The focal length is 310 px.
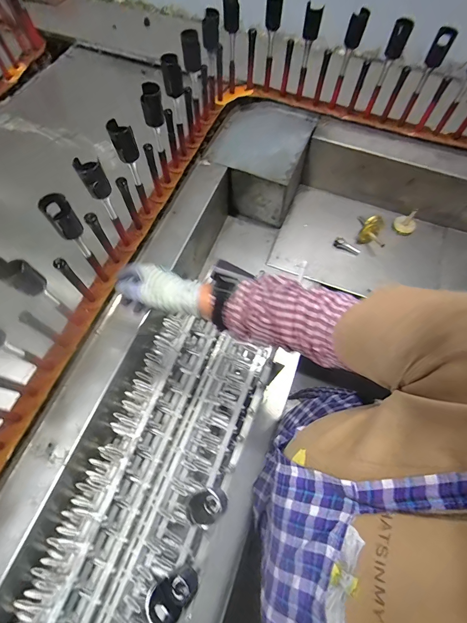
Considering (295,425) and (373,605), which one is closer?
(373,605)

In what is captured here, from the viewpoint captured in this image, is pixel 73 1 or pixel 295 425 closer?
pixel 295 425

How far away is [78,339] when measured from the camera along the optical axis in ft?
2.062

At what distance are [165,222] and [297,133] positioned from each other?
47.4 centimetres

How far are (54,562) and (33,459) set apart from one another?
179mm

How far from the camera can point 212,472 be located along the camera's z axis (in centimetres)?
62.1

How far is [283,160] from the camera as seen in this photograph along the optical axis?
84.5 centimetres

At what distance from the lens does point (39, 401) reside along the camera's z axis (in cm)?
57.7

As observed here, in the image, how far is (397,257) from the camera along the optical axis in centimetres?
103.0

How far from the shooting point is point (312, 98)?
88.9 centimetres

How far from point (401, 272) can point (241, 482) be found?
843mm

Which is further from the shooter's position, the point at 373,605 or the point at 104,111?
the point at 104,111

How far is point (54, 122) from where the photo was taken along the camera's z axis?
1147 millimetres

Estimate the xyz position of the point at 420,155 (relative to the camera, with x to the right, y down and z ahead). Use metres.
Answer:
(0.554, -0.460, 0.918)

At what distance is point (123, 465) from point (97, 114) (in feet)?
3.867

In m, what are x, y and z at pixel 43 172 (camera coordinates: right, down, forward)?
(-0.557, -0.409, 0.912)

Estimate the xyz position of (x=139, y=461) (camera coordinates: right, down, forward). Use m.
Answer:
(-0.189, 0.301, 0.625)

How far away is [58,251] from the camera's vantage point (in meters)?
1.013

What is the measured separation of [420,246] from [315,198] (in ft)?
1.209

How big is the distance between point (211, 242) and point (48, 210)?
1.535 ft

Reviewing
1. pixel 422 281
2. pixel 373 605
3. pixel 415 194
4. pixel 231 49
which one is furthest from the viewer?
pixel 422 281

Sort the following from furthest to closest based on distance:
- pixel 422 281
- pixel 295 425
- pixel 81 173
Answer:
pixel 422 281 > pixel 295 425 > pixel 81 173

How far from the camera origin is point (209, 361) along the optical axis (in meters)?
0.733
